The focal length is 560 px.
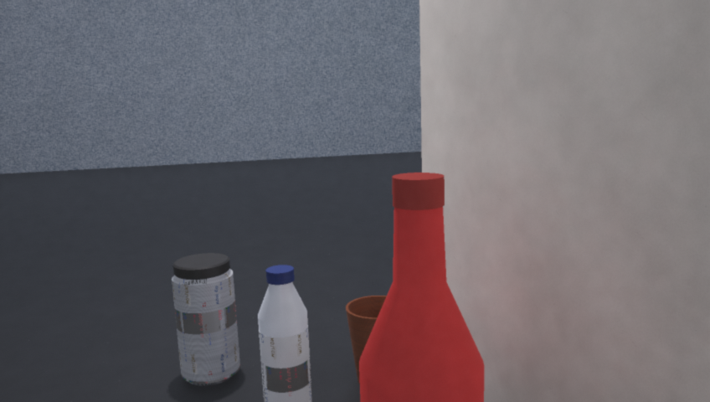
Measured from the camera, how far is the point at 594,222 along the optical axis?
1.012 feet

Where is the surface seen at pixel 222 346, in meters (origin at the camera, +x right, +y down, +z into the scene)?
(-0.164, 0.180, 0.692)

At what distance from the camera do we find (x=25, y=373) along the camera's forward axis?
2.455 ft

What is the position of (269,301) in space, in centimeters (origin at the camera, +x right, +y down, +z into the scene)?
(-9.2, 10.7, 59.9)

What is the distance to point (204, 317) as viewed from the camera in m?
0.68

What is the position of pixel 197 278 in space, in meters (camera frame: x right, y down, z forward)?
(-0.189, 0.093, 0.669)

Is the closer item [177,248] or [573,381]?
[573,381]

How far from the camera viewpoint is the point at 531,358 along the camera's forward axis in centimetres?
37.2

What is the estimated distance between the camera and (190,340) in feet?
2.24

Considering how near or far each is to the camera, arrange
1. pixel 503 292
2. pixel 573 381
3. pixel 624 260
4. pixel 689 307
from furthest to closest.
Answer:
pixel 503 292
pixel 573 381
pixel 624 260
pixel 689 307

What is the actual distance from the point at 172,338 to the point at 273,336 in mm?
318

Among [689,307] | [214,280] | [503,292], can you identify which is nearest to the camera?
[689,307]

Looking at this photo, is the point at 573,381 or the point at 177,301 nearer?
the point at 573,381

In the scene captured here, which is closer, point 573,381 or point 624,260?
point 624,260

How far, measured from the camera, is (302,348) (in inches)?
23.90

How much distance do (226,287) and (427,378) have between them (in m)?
0.43

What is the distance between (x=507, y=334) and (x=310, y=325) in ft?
1.71

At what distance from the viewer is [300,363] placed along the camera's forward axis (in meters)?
0.61

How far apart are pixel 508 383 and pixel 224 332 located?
400 mm

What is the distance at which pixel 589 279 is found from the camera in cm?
31.6

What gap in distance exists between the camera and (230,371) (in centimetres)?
70.5

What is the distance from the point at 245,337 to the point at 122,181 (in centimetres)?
203.7

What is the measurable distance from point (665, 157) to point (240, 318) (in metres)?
0.76
